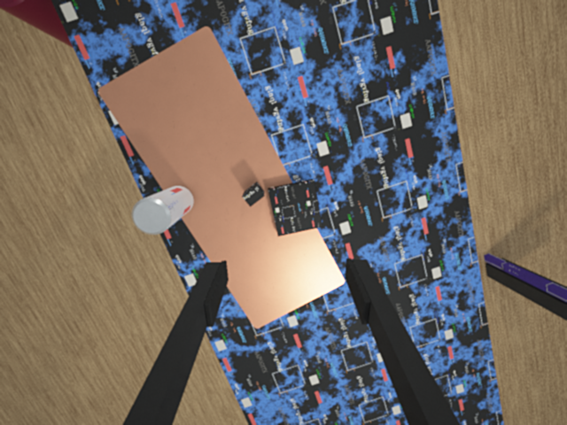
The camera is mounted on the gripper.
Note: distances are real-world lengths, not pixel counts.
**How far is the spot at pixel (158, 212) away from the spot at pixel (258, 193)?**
155 millimetres

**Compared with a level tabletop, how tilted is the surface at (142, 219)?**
0°

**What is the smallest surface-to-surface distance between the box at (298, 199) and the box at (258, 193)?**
7 millimetres

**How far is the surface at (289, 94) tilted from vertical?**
90°

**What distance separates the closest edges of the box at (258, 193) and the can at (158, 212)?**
94 millimetres

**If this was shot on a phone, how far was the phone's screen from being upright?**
76°

